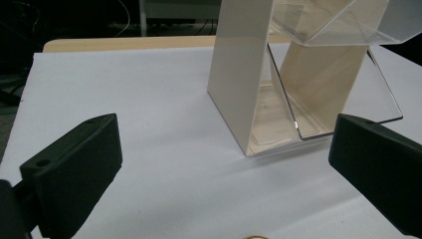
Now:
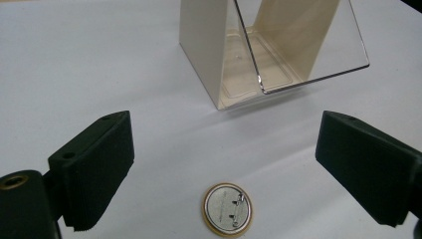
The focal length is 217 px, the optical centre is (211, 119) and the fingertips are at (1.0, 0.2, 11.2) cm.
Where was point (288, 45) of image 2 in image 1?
[312, 97]
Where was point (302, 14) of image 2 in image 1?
[325, 69]
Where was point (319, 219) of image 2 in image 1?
out of view
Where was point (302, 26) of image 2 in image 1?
[326, 80]
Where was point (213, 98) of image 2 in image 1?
[241, 144]
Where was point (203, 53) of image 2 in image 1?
[233, 100]
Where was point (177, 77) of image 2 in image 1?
[205, 122]
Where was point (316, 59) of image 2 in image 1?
[342, 110]
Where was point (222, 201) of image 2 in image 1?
out of view
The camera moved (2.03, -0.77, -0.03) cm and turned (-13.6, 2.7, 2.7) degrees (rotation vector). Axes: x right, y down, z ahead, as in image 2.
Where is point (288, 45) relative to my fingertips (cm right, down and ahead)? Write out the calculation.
Same point in image 1: (312, 97)
Lens distortion: small
With the camera's turn undone = (312, 97) rotated by (13.6, -2.7, -2.7) degrees = (303, 39)
Disparity in x = 303 − 288 = 15 px
Pixels from centre = 303 − 211 = 92 px
Depth = (focal length × move right − pixels from centre × move ahead) / disparity = (217 × 2.03 − 92 × (-0.03)) / 15 = (440.51 − (-2.76)) / 15 = 443.27 / 15 = 29.6 cm
Right of the camera = (x − centre x) × depth / focal length = (288 − 211) × 29.6 / 217 = 10.5 cm
Down from the camera = (y − centre y) × depth / focal length = (45 − 119) × 29.6 / 217 = -10.1 cm
Offset = (right, down, depth) − fingertips = (10.5, -10.1, 29.6) − (1.0, 0.2, 11.2) = (9.5, -10.3, 18.4) cm
Is that point where the fingertips would close? no
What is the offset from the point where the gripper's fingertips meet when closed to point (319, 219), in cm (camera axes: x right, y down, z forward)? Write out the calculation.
Same point in image 1: out of view, so can't triangulate
Depth ≈ 19.7 cm
Right of the camera ≈ 10.0 cm
Down from the camera ≈ 9.2 cm
Offset = (right, down, depth) − fingertips = (10.0, 9.2, 19.7) − (1.0, 0.2, 11.2) = (9.0, 9.0, 8.5) cm
Is that point where the fingertips would close? no
